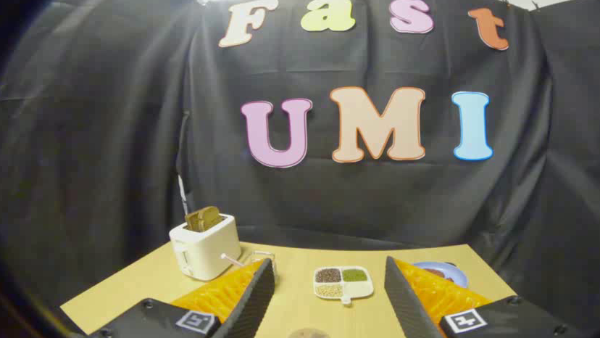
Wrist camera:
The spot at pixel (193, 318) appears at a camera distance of sixty-eight millimetres.
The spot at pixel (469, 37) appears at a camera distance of six hundred sixty-six millimetres.
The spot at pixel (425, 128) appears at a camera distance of seven hundred sixty-seven millimetres.
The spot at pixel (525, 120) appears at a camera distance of six hundred forty millimetres.
